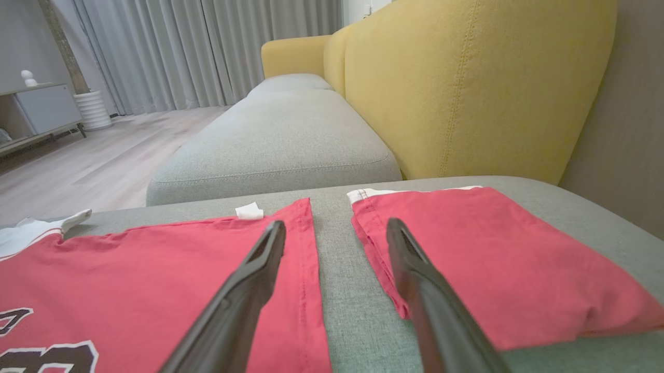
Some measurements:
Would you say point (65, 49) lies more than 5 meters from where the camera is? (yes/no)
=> no
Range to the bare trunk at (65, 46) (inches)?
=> The depth of the bare trunk at (65, 46) is 87.5 inches.
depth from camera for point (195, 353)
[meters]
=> Looking through the camera, point (195, 353) is about 0.056 meters away.
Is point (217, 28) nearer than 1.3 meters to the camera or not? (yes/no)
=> no
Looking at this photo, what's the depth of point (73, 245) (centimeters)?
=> Looking through the camera, point (73, 245) is about 24.7 centimeters away.
